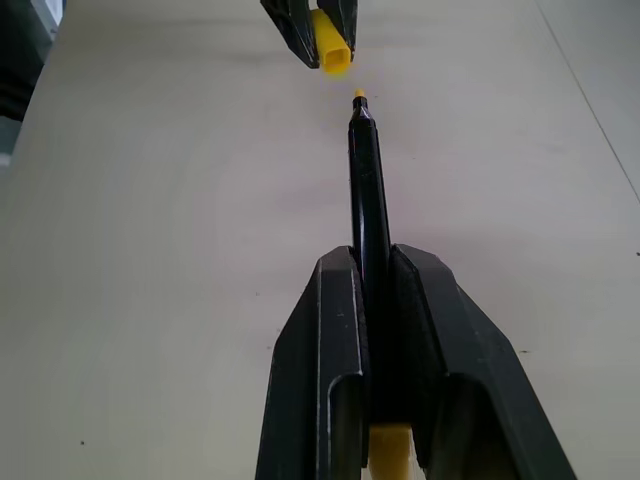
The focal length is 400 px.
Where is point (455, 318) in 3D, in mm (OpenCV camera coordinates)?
(23, 13, 64)

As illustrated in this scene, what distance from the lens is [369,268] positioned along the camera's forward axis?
0.089m

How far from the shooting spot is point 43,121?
232 millimetres

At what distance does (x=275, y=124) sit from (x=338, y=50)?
0.102m

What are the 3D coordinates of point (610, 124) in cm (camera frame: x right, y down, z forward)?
(23.0, -8.9, 30.4)

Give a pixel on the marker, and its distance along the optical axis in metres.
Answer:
[369,190], 0.100 metres

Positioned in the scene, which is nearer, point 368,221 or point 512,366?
point 512,366

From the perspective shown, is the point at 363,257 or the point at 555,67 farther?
the point at 555,67

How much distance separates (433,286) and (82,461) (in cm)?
16.1

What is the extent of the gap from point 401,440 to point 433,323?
0.027 m

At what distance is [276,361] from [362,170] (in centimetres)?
5.7

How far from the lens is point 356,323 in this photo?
0.064 metres

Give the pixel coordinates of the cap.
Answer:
(332,41)

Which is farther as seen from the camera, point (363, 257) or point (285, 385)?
point (363, 257)

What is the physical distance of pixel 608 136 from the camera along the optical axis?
0.972ft

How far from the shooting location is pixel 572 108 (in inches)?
12.05

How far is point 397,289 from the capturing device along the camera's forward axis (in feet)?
0.272

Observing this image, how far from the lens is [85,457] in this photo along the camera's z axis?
0.154 m

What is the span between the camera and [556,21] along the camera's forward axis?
364mm
